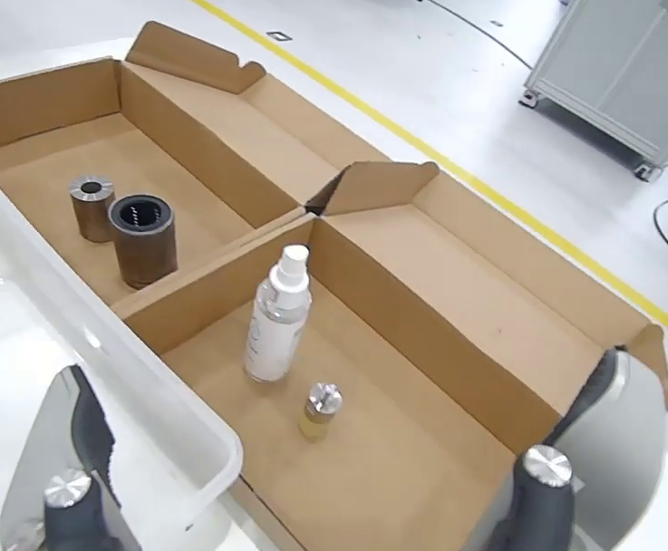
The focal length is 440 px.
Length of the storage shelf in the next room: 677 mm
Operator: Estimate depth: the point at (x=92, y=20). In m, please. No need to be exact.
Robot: 1.97 m
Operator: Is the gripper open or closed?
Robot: The gripper is open, with its two fingers spread wide apart.
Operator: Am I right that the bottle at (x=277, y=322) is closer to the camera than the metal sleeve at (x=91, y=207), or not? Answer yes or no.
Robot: Yes
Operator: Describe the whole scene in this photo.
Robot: Two open cardboard boxes sit side by side next to a whitish plastic tray, with gripper fingers at the lower corners. One box holds two hollow metal cylinders, and the other holds a spray bottle and a small metal part. Behind them is a pale floor with a grey cabinet on casters.
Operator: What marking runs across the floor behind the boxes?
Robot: A yellow line
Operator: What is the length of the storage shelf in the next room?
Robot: 677 mm
